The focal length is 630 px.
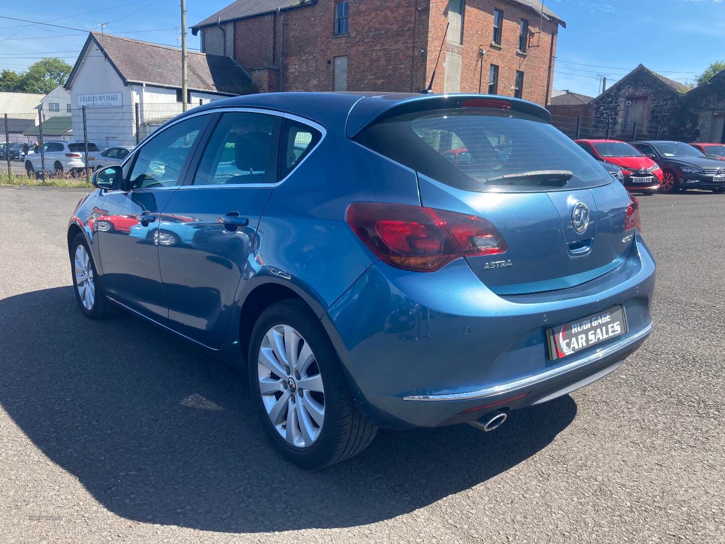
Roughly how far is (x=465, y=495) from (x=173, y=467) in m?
1.37

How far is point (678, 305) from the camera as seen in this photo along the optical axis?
564 cm

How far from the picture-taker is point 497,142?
2.97m

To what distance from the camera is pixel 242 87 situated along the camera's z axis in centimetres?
3531

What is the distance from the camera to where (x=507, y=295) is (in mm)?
2586

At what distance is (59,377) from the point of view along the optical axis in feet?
13.3

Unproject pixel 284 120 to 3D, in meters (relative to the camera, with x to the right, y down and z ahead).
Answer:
(-0.41, -0.80, 3.29)

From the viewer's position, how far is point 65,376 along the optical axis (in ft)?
13.3

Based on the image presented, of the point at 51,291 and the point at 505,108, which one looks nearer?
the point at 505,108

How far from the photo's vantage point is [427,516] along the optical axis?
103 inches

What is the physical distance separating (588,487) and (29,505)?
243 cm

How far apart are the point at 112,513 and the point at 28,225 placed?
366 inches

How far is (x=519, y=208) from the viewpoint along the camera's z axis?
2662 millimetres

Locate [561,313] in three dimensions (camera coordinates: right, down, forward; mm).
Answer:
(854, 177, 2693)

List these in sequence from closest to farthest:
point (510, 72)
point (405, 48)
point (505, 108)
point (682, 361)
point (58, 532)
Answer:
point (58, 532)
point (505, 108)
point (682, 361)
point (405, 48)
point (510, 72)

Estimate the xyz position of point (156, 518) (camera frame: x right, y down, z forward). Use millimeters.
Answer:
(-853, 1020, 2592)

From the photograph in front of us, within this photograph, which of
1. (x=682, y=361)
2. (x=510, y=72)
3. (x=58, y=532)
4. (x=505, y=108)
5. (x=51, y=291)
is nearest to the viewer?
(x=58, y=532)

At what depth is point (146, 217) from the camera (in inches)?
160

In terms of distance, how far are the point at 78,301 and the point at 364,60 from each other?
87.9ft

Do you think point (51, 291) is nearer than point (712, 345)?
No

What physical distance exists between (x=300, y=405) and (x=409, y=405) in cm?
64

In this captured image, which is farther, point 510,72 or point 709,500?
point 510,72

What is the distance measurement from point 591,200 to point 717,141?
35.6m
